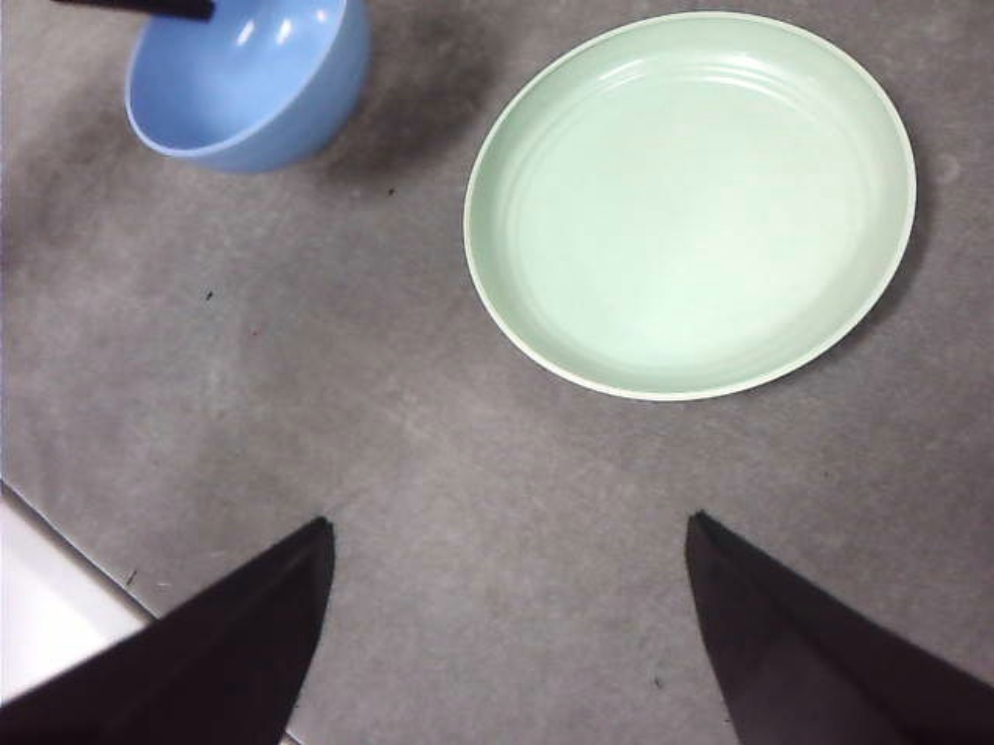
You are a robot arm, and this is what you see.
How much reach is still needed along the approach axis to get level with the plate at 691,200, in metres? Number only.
0.244
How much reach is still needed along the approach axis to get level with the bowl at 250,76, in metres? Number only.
0.362
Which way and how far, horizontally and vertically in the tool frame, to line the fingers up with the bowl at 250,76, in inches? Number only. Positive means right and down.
(-6.2, -3.3)
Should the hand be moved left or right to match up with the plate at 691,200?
right
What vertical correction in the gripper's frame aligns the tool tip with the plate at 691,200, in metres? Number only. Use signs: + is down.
-0.025
